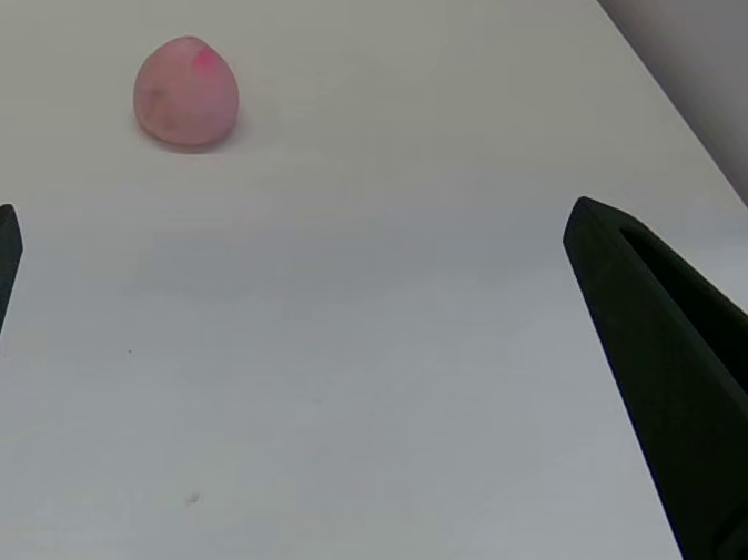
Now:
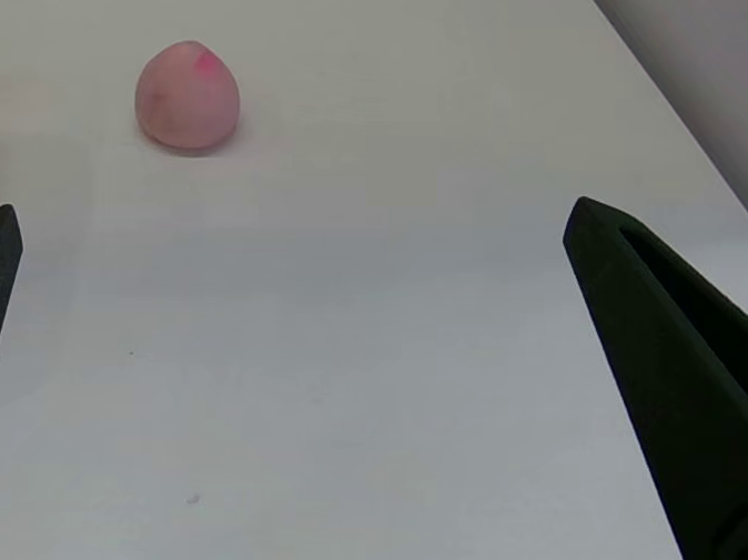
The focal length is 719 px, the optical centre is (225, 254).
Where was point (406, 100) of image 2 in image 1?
[406, 97]
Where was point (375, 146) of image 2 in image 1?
[375, 144]
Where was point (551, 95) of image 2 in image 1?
[551, 93]
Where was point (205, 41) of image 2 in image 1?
[204, 37]
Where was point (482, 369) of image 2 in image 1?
[481, 369]
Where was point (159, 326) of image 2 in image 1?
[157, 325]
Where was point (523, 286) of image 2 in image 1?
[523, 285]
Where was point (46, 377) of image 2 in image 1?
[43, 376]
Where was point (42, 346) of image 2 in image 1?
[40, 345]
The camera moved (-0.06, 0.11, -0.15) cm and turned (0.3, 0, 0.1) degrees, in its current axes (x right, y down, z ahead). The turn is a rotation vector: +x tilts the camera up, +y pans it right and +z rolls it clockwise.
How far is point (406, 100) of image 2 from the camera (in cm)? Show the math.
Match in image 1: (406, 97)
Lens distortion: small
Corrected for the turn = (406, 97) rotated by (-0.3, 0, -0.1) degrees = (406, 101)
Shift in y = 101 - 100 = 1 px, too small to triangulate
Depth ≈ 44.9 cm
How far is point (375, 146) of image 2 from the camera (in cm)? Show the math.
Match in image 1: (375, 144)
Lens distortion: small
Corrected for the turn = (375, 144) rotated by (-0.3, 0, -0.1) degrees = (375, 148)
Shift in y = 148 - 146 = 2 px, too small to triangulate
Depth ≈ 41.4 cm
